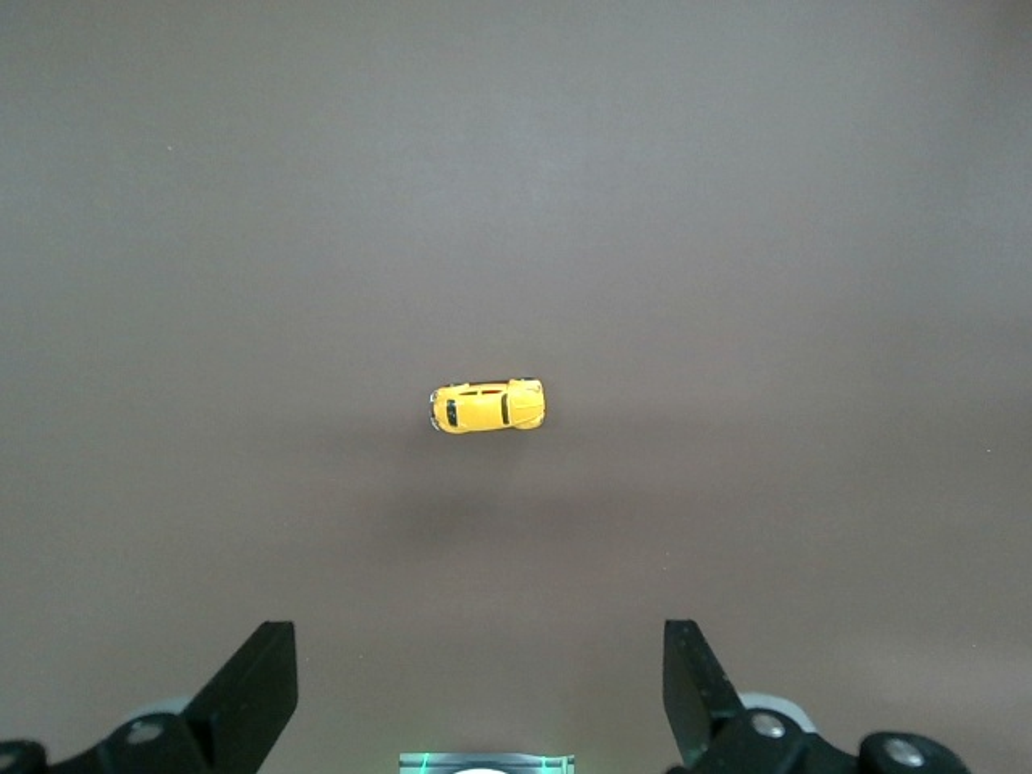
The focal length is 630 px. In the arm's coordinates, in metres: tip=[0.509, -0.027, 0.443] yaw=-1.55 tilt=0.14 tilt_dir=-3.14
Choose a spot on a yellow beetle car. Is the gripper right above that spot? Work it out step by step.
Yellow beetle car: at (471, 407)
Where the gripper would land: (511, 353)
Offset right in the image ~ -0.037 m
Offset up in the image ~ -0.043 m
Image right, in the arm's axes = (cos(yaw), sin(yaw)) = (cos(-1.55), sin(-1.55)) = (0.021, -1.000)
Image up, in the arm's axes = (-sin(yaw), cos(yaw)) = (1.000, 0.021)
Move = offset right * image right + offset up * image up = -0.037 * (0.021, -1.000) + (-0.043) * (1.000, 0.021) = (-0.044, 0.036) m
Goal = tip + move = (0.509, -0.027) + (-0.044, 0.036) = (0.465, 0.009) m
Length of the move = sqrt((-0.044)**2 + 0.036**2) = 0.057 m
Lined up (within 0.02 m)? 0.057 >= 0.02, so no
